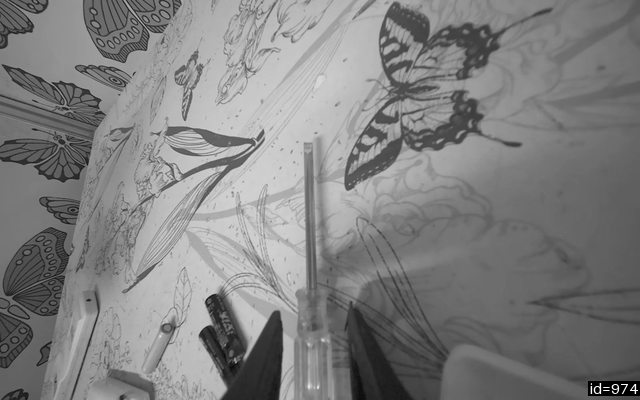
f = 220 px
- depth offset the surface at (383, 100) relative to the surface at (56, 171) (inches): -18
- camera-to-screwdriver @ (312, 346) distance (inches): 3
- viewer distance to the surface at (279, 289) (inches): 5
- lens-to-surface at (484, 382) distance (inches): 3
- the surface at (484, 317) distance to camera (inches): 3
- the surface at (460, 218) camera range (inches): 3
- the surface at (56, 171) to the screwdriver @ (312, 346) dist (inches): 32
